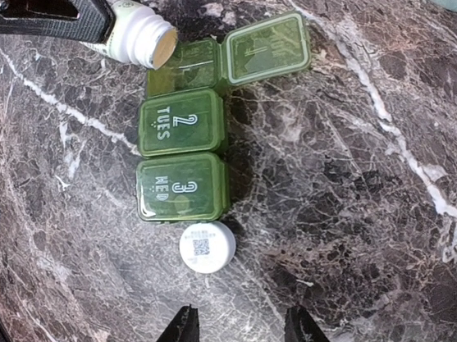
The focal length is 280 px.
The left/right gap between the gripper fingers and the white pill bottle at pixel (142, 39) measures 4 cm to the left.
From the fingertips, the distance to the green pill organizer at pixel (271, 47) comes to 11 cm.
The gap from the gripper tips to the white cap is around 4 cm.
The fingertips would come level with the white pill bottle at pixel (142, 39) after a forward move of 6 cm.
